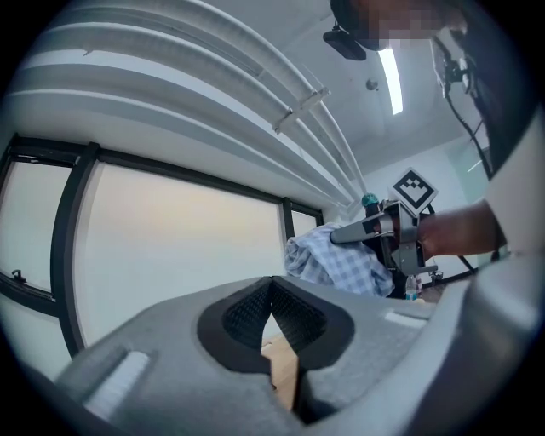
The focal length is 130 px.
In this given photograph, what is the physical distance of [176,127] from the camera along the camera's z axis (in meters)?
0.47

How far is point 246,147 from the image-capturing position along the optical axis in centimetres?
80.8

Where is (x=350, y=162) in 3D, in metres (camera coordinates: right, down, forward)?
(0.802, -0.564, 1.149)

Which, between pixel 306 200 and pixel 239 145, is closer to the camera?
pixel 239 145

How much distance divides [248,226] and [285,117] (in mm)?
853

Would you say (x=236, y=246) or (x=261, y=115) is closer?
(x=261, y=115)

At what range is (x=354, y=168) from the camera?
1262 millimetres

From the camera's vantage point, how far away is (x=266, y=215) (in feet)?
4.12

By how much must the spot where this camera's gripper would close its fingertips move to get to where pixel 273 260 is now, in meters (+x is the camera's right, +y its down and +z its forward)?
(0.001, 0.355, 1.054)

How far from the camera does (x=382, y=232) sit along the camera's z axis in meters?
0.16

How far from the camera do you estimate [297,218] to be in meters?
1.55

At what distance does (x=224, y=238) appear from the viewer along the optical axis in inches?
34.99

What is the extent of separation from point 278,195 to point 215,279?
3.159ft

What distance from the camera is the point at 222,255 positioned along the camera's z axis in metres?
0.84

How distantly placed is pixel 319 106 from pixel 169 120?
84.3 centimetres

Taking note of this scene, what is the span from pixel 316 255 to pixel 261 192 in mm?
1047

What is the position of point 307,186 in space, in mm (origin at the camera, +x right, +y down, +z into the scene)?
(363, -318, 1283)

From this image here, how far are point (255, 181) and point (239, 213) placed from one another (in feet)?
0.95

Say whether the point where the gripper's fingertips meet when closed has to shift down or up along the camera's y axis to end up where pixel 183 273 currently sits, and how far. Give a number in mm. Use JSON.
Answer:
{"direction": "down", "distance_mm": 284}

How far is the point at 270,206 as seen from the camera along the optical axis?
133.2 cm

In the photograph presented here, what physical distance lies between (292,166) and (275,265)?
3.171ft

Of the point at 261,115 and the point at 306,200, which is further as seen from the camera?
the point at 306,200

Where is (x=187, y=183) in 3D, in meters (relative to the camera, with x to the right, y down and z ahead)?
(-0.596, -0.233, 0.787)

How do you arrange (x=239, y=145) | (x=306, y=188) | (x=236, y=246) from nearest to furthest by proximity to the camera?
(x=239, y=145), (x=236, y=246), (x=306, y=188)

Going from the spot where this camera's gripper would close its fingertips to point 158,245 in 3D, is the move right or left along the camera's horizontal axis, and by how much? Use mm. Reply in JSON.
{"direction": "left", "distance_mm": 653}

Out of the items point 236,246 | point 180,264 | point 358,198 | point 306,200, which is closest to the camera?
point 180,264

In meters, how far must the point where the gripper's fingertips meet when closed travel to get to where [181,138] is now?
0.76
